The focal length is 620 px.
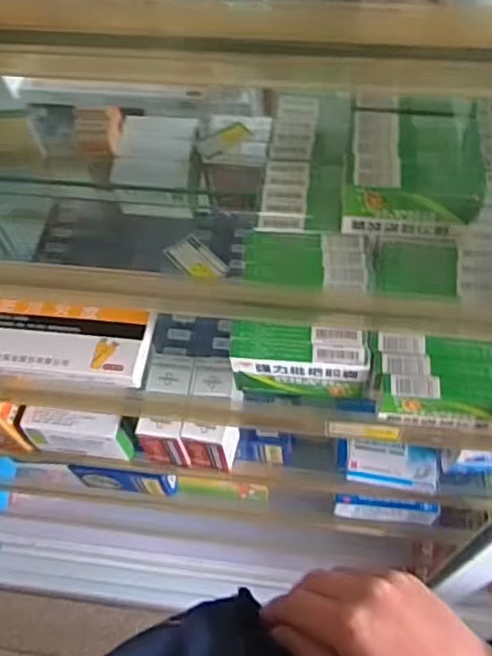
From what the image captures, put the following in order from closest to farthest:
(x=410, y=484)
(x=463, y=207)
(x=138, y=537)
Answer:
(x=463, y=207) < (x=410, y=484) < (x=138, y=537)

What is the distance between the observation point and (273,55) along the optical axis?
0.95 metres

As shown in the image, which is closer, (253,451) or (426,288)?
(426,288)

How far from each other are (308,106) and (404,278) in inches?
10.16

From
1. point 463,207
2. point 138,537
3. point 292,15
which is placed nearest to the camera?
point 463,207

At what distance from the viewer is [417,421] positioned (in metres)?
0.57

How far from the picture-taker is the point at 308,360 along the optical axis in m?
0.55

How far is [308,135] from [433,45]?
0.31 m

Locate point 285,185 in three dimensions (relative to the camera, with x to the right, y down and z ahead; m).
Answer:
(0.043, -0.151, 0.652)

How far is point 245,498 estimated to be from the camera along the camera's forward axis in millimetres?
1150

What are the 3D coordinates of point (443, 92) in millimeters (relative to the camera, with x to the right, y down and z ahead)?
(281, -336, 859)

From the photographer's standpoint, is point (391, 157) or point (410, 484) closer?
point (391, 157)

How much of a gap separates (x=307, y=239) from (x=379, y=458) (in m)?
0.30

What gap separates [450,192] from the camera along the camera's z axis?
1.766 feet

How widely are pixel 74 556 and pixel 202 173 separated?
85.2 cm

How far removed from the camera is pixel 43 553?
4.403 ft

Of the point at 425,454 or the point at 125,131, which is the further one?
the point at 125,131

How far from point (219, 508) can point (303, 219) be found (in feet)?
2.33

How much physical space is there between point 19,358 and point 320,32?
0.66m

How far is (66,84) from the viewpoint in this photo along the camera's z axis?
857 mm

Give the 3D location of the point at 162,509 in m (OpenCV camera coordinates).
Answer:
(-0.158, 0.346, 1.203)

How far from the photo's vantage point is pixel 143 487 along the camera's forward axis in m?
0.93

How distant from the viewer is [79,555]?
4.366 ft
